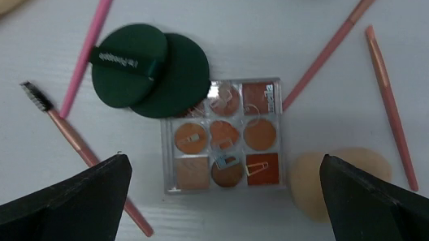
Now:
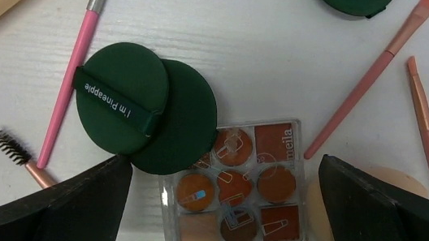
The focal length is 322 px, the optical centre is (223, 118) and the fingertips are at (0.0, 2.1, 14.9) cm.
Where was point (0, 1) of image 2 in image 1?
out of view
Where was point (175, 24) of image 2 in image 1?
[176, 4]
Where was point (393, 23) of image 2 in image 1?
out of view
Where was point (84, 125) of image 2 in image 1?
[96, 90]
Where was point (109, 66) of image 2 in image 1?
[120, 38]
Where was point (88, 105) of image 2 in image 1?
[101, 72]
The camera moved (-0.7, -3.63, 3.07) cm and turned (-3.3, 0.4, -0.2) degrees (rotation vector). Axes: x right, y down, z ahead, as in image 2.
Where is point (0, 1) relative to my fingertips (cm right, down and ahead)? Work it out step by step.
Match in image 1: out of view, so can't triangulate
Depth by eye ≈ 14.1 cm
Right of the camera ≈ -9.9 cm
Down from the camera ≈ -5.2 cm
Offset = (right, down, depth) - fingertips = (-9.9, -5.2, 14.1) - (0.0, 2.1, 14.9) = (-9.9, -7.3, -0.8) cm
Between the fingers? no
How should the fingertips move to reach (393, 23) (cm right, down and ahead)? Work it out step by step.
Match in image 1: out of view, so can't triangulate
Depth by eye ≈ 15.9 cm
Right of the camera = (x - centre x) * depth / focal length = (393 - 223) * 15.9 / 322 = 8.4 cm
Down from the camera = (y - centre y) * depth / focal length = (23 - 118) * 15.9 / 322 = -4.7 cm
Offset = (right, down, depth) - fingertips = (8.4, -4.7, 15.9) - (0.0, 2.1, 14.9) = (8.4, -6.8, 1.0) cm
Between the fingers? no
